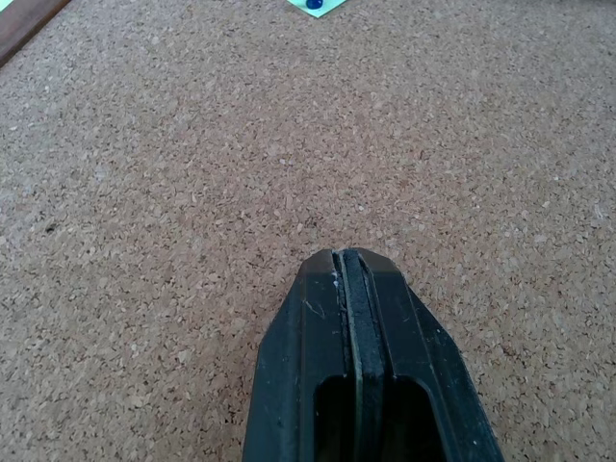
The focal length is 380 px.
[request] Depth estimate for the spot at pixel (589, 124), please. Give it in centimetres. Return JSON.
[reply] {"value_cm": 13.6}
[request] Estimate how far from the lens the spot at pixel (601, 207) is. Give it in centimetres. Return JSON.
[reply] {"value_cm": 12.0}
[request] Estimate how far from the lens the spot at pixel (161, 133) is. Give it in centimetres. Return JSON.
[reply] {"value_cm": 12.7}
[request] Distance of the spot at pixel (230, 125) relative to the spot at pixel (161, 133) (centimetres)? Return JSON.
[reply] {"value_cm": 2.3}
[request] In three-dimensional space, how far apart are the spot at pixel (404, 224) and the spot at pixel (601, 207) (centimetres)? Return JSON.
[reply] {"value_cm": 6.5}
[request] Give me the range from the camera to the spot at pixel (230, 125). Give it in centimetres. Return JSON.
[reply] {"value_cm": 13.0}
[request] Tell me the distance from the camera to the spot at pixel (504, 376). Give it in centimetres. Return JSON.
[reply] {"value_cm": 9.5}
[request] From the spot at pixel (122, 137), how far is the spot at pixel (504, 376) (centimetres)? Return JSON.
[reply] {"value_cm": 13.4}
